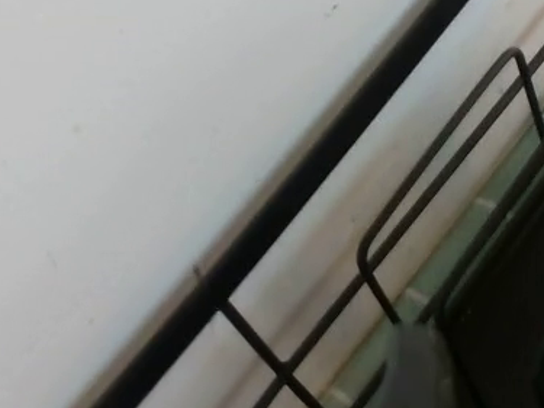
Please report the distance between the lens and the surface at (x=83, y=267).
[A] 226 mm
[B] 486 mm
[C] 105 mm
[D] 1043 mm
[A]
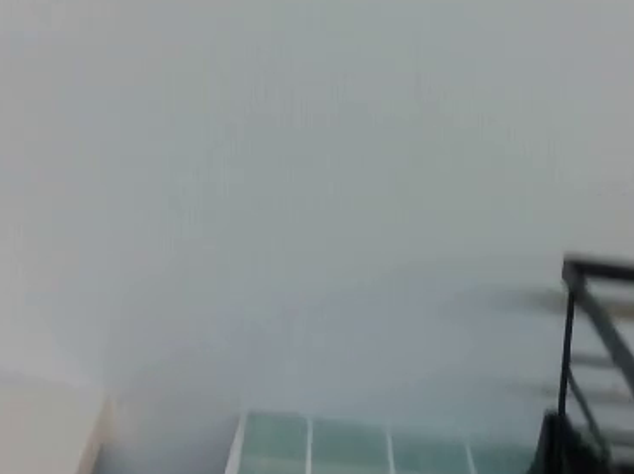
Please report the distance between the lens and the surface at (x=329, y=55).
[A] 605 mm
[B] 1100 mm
[A]
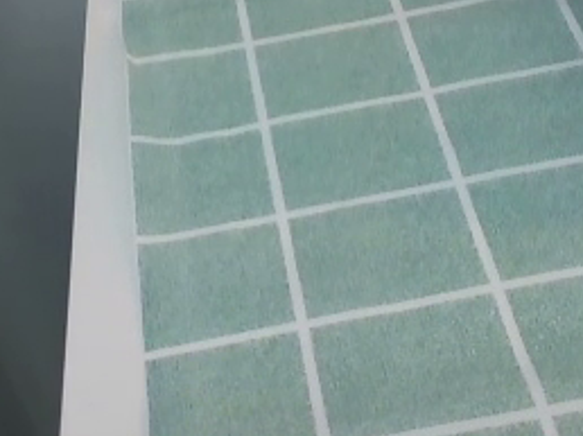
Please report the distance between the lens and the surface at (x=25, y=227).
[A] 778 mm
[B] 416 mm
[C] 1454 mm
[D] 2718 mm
[A]
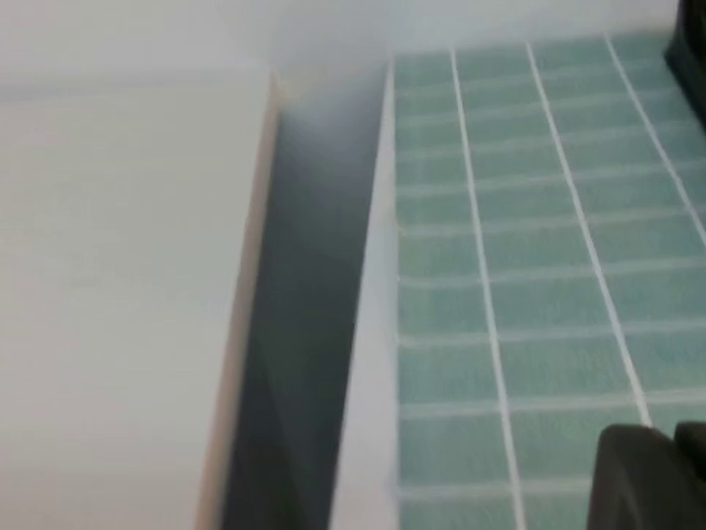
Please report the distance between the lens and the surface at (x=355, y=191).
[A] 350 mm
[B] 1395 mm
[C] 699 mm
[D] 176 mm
[C]
